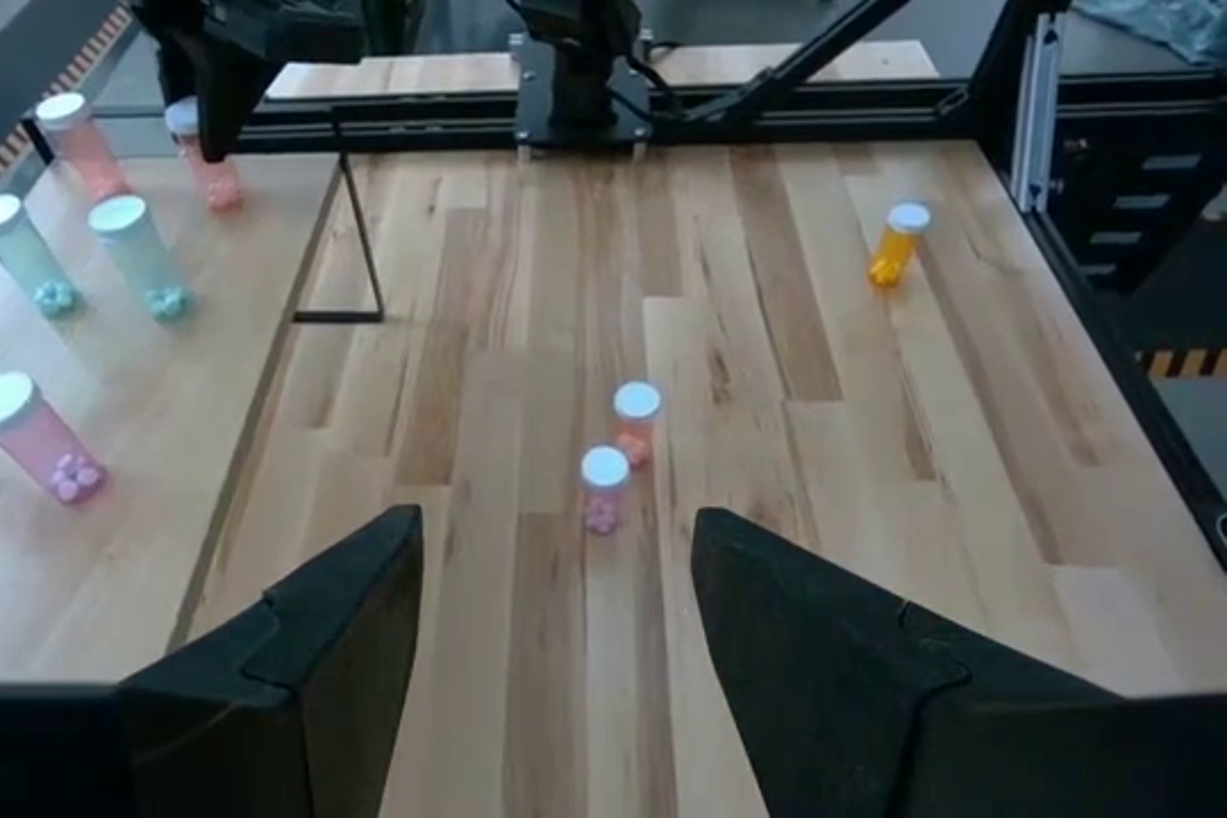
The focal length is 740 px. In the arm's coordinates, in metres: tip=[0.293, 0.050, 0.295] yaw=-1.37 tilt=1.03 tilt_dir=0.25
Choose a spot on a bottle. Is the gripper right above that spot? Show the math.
Bottle: at (216, 173)
Spot straight below the gripper: below the picture
Gap right in the picture ≈ -0.192 m
Gap up in the picture ≈ 0.331 m
Picture right, in the arm's axes = (cos(yaw), sin(yaw)) = (cos(-1.37), sin(-1.37)) = (0.199, -0.980)
Picture up, in the arm's axes = (-sin(yaw), cos(yaw)) = (0.980, 0.199)
Move = gap right × picture right + gap up × picture up = -0.192 × (0.199, -0.980) + 0.331 × (0.980, 0.199) = (0.286, 0.254) m
Goal = tip + move = (0.293, 0.050) + (0.286, 0.254) = (0.579, 0.304) m
Length of the move = √(0.286² + 0.254²) = 0.383 m
Lined up (within 0.02 m)? 0.383 ≥ 0.02, so no
